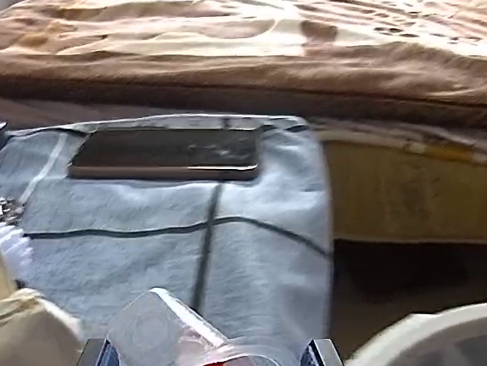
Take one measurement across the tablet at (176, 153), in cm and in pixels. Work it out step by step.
Actual span ≈ 15.9 cm
Endpoints: (76, 152), (260, 154)
Span in pixels = √((260 - 76)² + (154 - 152)²) = 184 px
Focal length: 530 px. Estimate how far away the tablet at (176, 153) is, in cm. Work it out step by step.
Depth = focal length · actual span / span in pixels = 530 · 15.9 / 184 = 45.8 cm
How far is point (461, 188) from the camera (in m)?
0.71
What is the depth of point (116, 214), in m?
0.36
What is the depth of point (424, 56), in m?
0.86
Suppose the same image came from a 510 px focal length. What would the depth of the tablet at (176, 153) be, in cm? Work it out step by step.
Depth = focal length · actual span / span in pixels = 510 · 15.9 / 184 = 44.1 cm
